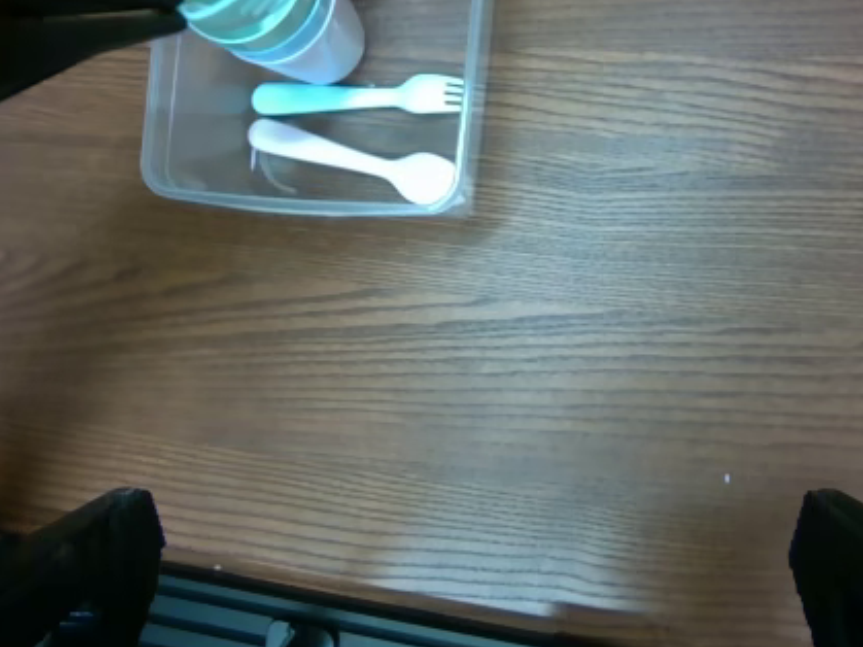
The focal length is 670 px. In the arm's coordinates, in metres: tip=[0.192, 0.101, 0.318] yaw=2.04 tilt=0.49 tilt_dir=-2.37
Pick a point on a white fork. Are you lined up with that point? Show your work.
White fork: pixel (427, 93)
Spot straight below the gripper: (551, 356)
Error right in the image ≈ -0.077 m
Error up in the image ≈ 0.166 m
Image right, in the arm's axes = (cos(yaw), sin(yaw)) = (cos(2.04), sin(2.04)) = (-0.452, 0.892)
Image up, in the arm's axes = (-sin(yaw), cos(yaw)) = (-0.892, -0.452)
Move = error right · image right + error up · image up = -0.077 · (-0.452, 0.892) + 0.166 · (-0.892, -0.452) = (-0.113, -0.144) m
Target = tip + move = (0.192, 0.101) + (-0.113, -0.144) = (0.079, -0.043) m
Distance to move = √((-0.113)² + (-0.144)²) = 0.183 m
Lined up (within 0.02 m)? 0.183 ≥ 0.02, so no
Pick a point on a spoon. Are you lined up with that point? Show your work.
Spoon: pixel (419, 174)
Spot straight below the gripper: (551, 356)
Error right in the image ≈ -0.083 m
Error up in the image ≈ 0.115 m
Image right, in the arm's axes = (cos(yaw), sin(yaw)) = (cos(2.04), sin(2.04)) = (-0.452, 0.892)
Image up, in the arm's axes = (-sin(yaw), cos(yaw)) = (-0.892, -0.452)
Move = error right · image right + error up · image up = -0.083 · (-0.452, 0.892) + 0.115 · (-0.892, -0.452) = (-0.065, -0.126) m
Target = tip + move = (0.192, 0.101) + (-0.065, -0.126) = (0.127, -0.025) m
Distance to move = √((-0.065)² + (-0.126)²) = 0.142 m
Lined up (within 0.02 m)? 0.142 ≥ 0.02, so no
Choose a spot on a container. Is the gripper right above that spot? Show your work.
Container: pixel (427, 1)
Spot straight below the gripper: (551, 356)
Error right in the image ≈ -0.081 m
Error up in the image ≈ 0.235 m
Image right, in the arm's axes = (cos(yaw), sin(yaw)) = (cos(2.04), sin(2.04)) = (-0.452, 0.892)
Image up, in the arm's axes = (-sin(yaw), cos(yaw)) = (-0.892, -0.452)
Move = error right · image right + error up · image up = -0.081 · (-0.452, 0.892) + 0.235 · (-0.892, -0.452) = (-0.173, -0.178) m
Target = tip + move = (0.192, 0.101) + (-0.173, -0.178) = (0.019, -0.077) m
Distance to move = √((-0.173)² + (-0.178)²) = 0.248 m
Lined up (within 0.02 m)? 0.248 ≥ 0.02, so no
